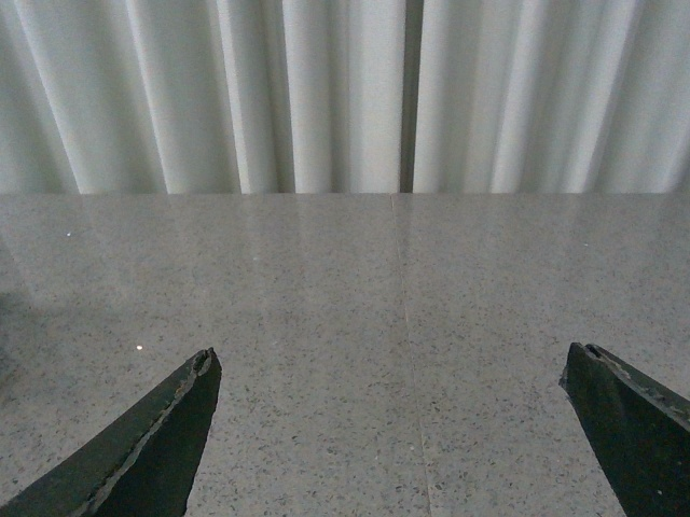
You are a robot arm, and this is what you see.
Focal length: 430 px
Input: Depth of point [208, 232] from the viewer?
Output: 54.6cm.
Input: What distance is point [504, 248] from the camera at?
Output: 50.1cm.
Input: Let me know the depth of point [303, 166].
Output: 64.6cm.
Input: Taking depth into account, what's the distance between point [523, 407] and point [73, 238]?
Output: 53.7cm.
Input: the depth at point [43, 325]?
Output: 37.9cm.
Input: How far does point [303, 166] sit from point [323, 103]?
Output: 9.5cm.
